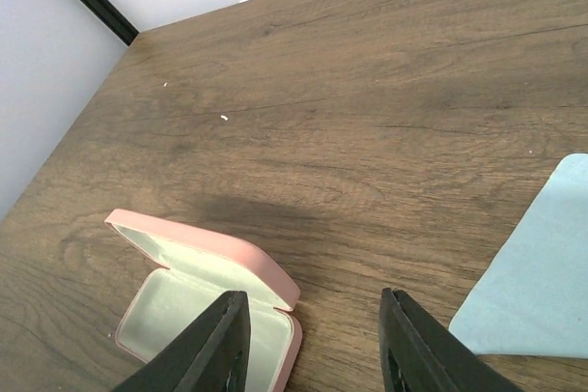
Tell me whether the pink case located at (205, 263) is left or right of the end effector. Answer: left
What's the remaining forward stroke to the lid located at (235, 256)? (in inches) Leave out the unit. Answer: 4
From fingertips to the light blue cloth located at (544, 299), what's the distance? (in inches) Leave out the unit. Answer: 6
Relative to the gripper, is the lid on the left? Reply YES or NO. Answer: YES
Forward gap along the approach axis between gripper tips and the pink case? (in inches) Leave out the unit. Answer: 6
